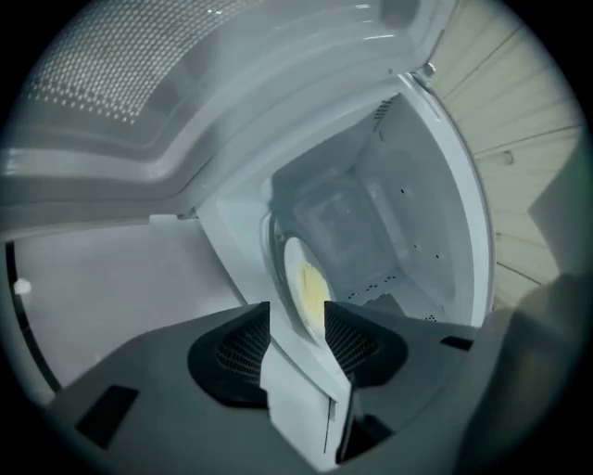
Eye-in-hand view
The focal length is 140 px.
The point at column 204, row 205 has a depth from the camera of 0.104 m.
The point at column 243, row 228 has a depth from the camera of 0.121 m.
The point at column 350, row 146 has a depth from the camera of 0.160 m.
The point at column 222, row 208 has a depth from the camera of 0.108 m.
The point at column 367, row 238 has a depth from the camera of 0.336 m.
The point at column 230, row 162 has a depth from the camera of 0.079 m.
